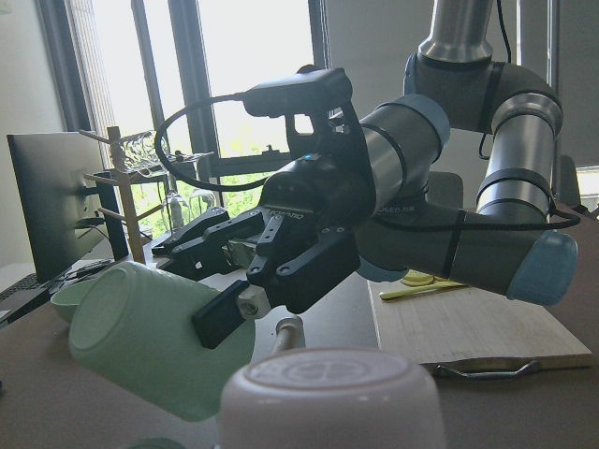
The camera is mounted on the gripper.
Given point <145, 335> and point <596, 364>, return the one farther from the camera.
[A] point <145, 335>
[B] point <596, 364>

B

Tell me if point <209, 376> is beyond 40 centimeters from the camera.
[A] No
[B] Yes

A

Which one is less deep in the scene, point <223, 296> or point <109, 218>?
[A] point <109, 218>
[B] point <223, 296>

B

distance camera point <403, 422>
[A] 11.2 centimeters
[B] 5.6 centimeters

A

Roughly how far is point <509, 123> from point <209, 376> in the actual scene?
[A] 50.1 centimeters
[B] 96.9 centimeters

A

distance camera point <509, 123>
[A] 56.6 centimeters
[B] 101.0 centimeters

A

